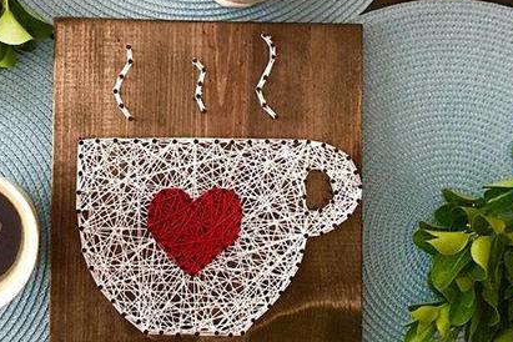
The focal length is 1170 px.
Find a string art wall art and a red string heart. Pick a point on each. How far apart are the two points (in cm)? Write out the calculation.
String art wall art: at (205, 190), depth ≈ 84.5 cm
Red string heart: at (195, 225), depth ≈ 84.2 cm
Offset in the image plane ≈ 2.6 cm
Depth offset = 84.5 - 84.2 = 0.3 cm
Distance = sqrt(offset in the image plane^2 + depth offset^2) = sqrt(2.6^2 + 0.3^2) = 2.6 cm
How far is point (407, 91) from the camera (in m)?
0.884
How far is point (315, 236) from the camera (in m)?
0.848
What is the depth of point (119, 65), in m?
0.844
